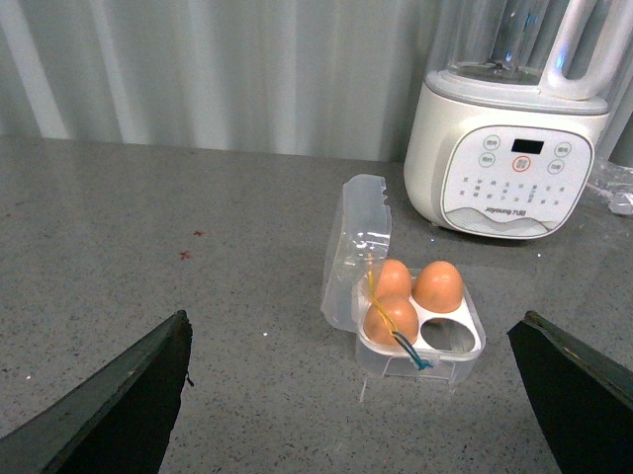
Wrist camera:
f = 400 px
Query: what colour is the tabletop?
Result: dark grey
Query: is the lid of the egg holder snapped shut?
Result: no, the lid is standing open.
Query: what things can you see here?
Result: there's a clear plastic holder with three eggs, a bit of yellow and blue cord, a white kitchen appliance with a control panel, and a curtain behind the table.
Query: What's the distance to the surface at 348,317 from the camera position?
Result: 29.9 centimetres or so.
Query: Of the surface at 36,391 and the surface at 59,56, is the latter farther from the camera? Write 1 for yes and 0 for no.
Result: 1
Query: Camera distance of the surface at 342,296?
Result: Around 28.5 centimetres.
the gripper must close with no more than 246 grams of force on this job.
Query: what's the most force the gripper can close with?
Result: it can close with at most 246 grams of force.
